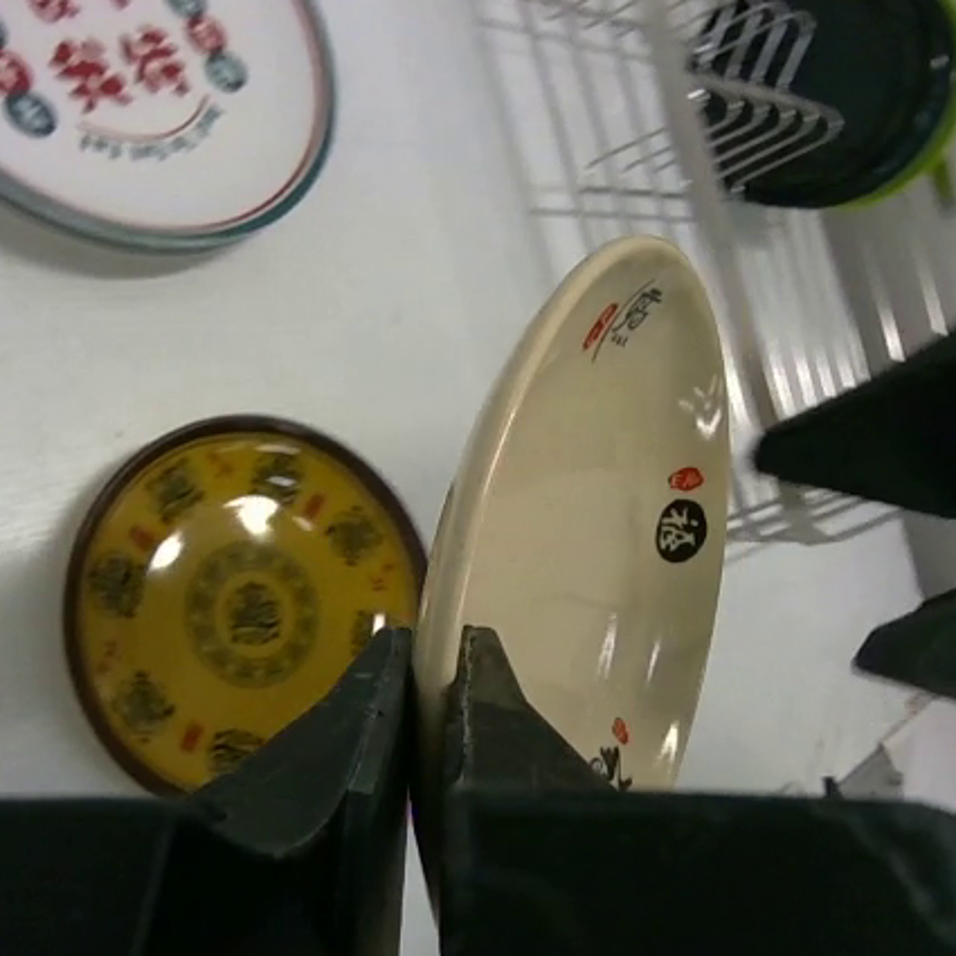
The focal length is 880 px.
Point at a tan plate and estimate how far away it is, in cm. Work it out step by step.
Pixel: (246, 552)
Endpoints: (81, 698), (363, 464)
Apparent size = √((363 − 81)² + (698 − 464)²) = 366 px
True size ≈ 13.5 cm
Distance from the camera = focal length × true size ÷ apparent size = 880 × 13.5 ÷ 366 = 32.5 cm
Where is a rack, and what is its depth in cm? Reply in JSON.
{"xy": [606, 84], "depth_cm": 52.3}
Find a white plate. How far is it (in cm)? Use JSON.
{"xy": [163, 124], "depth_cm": 31.3}
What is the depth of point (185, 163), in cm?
31.6
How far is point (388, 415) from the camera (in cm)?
38.0
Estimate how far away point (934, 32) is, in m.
0.491
